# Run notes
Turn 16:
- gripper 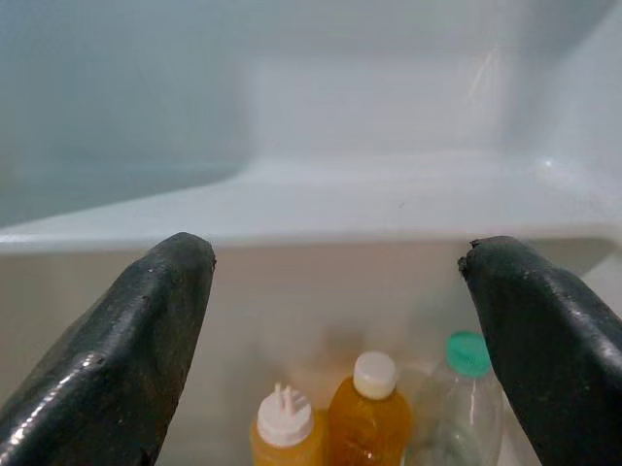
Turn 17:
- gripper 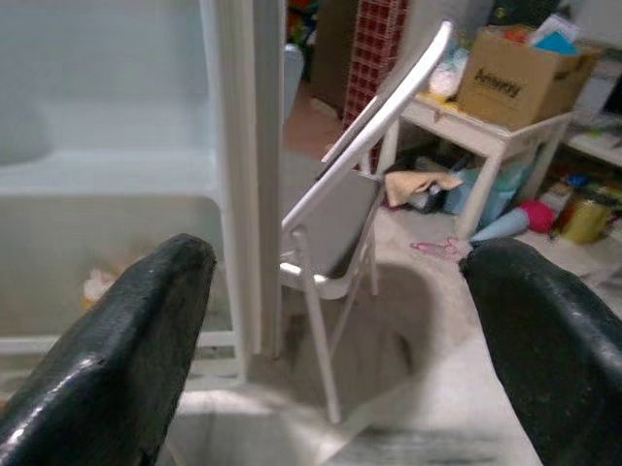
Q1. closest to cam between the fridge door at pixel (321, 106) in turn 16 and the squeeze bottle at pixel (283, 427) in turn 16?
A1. The fridge door, by the look of it.

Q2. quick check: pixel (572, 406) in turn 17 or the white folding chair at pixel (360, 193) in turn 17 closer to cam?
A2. That would be pixel (572, 406) in turn 17.

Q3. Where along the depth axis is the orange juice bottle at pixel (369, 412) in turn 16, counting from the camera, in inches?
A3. Somewhere near 10 in.

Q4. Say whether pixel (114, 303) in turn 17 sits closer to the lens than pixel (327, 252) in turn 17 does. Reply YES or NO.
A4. YES.

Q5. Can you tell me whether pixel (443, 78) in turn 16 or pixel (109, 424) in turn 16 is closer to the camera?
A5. Pixel (109, 424) in turn 16 is nearer.

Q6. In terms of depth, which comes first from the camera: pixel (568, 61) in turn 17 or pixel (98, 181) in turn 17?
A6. Pixel (98, 181) in turn 17, it seems.

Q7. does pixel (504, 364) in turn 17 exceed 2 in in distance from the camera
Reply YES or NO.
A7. YES.

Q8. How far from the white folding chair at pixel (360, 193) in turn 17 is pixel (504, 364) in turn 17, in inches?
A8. About 29 in, straight-line.

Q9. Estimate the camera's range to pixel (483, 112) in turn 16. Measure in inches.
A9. It's about 8 in away.

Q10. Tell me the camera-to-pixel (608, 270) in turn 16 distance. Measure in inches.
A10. It's roughly 7 in from the lens.

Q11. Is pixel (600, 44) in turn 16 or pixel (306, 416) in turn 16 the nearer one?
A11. Pixel (600, 44) in turn 16 sits closer.

